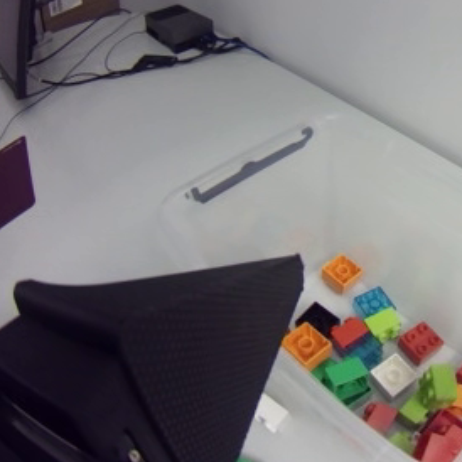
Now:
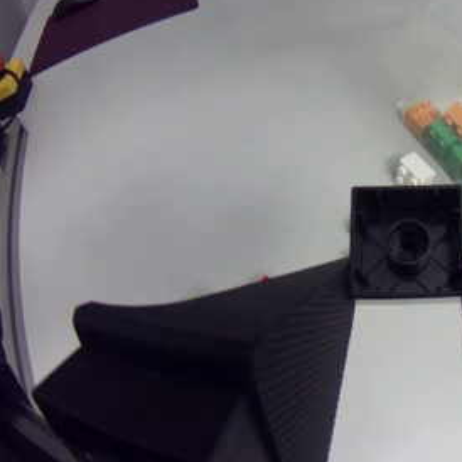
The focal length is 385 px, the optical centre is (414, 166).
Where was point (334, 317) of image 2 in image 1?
on the gripper
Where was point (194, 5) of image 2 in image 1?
[32, 201]
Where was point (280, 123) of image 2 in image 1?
hidden
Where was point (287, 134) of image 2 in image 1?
hidden
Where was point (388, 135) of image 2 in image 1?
hidden
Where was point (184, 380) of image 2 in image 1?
on the gripper
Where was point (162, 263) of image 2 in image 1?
out of view
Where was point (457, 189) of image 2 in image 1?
moved
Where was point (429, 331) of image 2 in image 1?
out of view
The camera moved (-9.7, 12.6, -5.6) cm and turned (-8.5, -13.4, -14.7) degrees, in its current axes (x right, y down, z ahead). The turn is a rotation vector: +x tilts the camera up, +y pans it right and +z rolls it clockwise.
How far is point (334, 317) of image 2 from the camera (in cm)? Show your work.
Match in image 1: it moves with the camera, so can't triangulate
Depth ≈ 8.0 cm
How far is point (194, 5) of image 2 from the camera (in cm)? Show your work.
Match in image 1: (32, 201)
Lens distortion: too large to triangulate
Depth ≈ 54.0 cm
